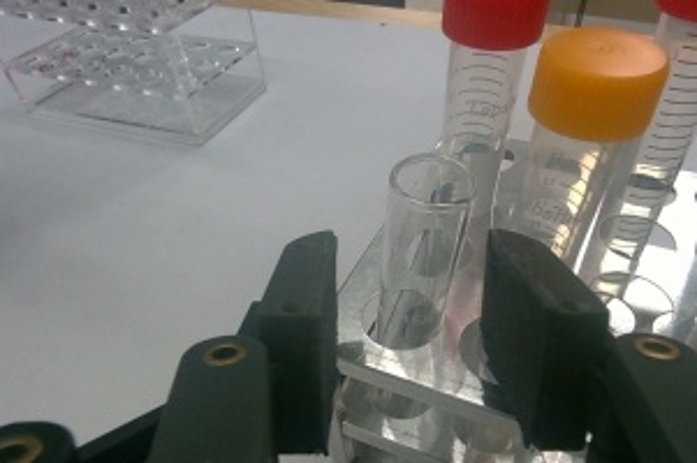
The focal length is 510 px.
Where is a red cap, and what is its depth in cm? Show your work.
Pixel: (485, 24)
Opposite edges: (443, 25), (543, 25)
Span in pixels = 543 - 443 = 100 px
Real span: about 2.0 cm
Distance from the camera = focal length * real span / span in pixels = 510 * 2.0 / 100 = 10.2 cm
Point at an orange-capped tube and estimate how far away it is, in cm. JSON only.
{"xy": [600, 68], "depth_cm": 8.0}
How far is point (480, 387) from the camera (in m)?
0.099
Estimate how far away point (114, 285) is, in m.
0.231
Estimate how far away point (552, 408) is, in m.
0.076
